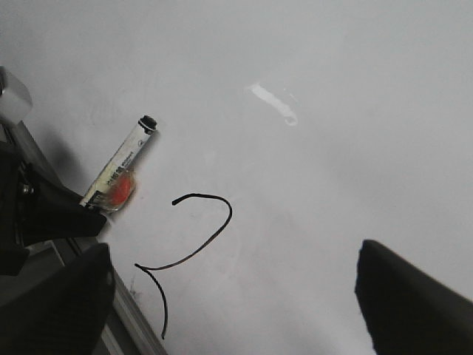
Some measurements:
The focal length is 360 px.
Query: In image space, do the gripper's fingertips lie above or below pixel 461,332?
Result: Above.
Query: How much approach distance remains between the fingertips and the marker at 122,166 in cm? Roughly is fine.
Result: Roughly 21 centimeters.
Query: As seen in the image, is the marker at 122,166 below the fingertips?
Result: No.
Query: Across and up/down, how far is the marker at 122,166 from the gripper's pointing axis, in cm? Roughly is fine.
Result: Left: 10 centimeters; down: 4 centimeters.
